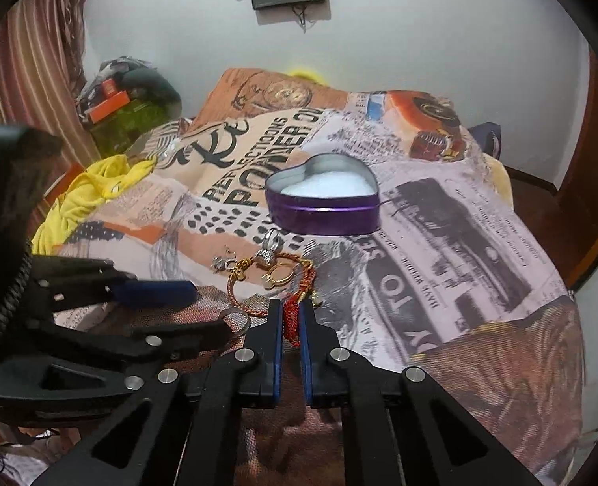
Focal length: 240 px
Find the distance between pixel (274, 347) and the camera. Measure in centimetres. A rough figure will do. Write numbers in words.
Eight centimetres
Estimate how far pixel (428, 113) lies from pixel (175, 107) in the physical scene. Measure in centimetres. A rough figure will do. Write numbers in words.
One hundred sixty-six centimetres
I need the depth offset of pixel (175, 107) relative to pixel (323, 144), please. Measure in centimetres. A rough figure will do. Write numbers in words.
One hundred twelve centimetres
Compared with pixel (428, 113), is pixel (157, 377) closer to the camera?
Yep
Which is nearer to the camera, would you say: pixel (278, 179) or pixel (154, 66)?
Pixel (278, 179)
